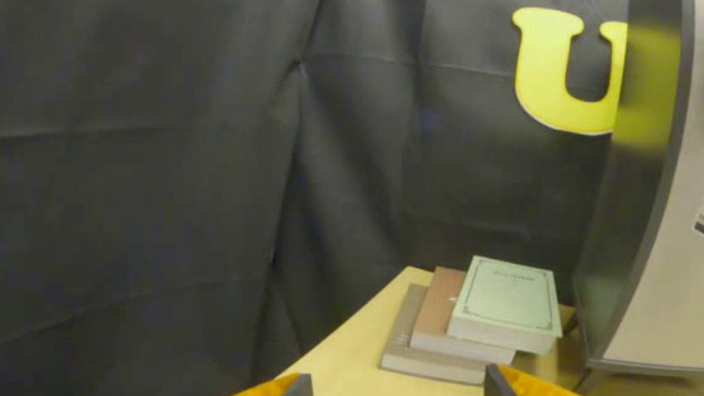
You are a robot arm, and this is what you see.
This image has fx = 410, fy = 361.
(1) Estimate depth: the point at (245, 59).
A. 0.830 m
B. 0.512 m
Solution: A. 0.830 m
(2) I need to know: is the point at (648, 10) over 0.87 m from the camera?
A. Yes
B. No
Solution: B. No
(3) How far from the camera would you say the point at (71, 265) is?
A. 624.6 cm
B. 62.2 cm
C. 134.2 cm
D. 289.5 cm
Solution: B. 62.2 cm
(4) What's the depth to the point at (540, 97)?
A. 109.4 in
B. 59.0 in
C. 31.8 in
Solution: C. 31.8 in
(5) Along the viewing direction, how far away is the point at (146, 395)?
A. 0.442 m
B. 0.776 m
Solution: B. 0.776 m
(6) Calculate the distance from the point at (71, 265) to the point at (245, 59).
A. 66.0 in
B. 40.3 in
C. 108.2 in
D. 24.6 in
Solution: D. 24.6 in
